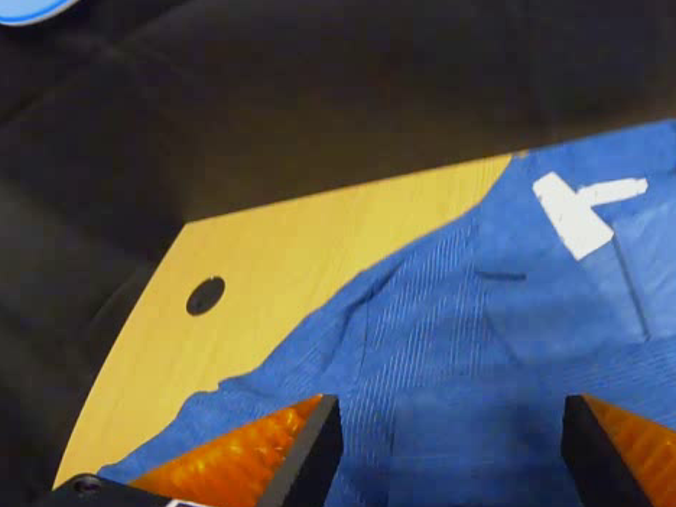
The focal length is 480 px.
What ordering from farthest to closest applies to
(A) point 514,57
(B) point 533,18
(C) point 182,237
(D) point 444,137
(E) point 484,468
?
(C) point 182,237
(D) point 444,137
(A) point 514,57
(B) point 533,18
(E) point 484,468

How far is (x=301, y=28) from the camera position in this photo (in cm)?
30.1

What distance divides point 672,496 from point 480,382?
16.7cm

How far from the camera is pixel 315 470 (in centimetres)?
12.0

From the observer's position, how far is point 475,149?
38.2 cm

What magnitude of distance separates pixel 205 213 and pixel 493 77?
0.391 m

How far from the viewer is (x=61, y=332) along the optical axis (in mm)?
669

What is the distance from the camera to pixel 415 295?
310 mm

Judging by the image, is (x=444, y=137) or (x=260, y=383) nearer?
(x=260, y=383)

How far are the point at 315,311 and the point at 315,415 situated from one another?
219 millimetres

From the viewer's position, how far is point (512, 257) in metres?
0.282

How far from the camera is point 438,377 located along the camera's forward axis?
0.252 m

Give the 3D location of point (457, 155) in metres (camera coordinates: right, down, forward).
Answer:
(0.104, -0.099, 0.392)

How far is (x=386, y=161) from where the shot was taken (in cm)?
41.8

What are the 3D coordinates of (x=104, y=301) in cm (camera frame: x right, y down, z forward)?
(-39.7, 9.4, 70.8)

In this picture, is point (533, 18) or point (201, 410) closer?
point (533, 18)

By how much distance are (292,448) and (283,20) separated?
12.14 inches

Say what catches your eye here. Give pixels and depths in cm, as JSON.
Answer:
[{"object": "blue garment", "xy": [523, 387], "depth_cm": 22.0}, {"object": "yellow worktop", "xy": [263, 257], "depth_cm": 45.8}]
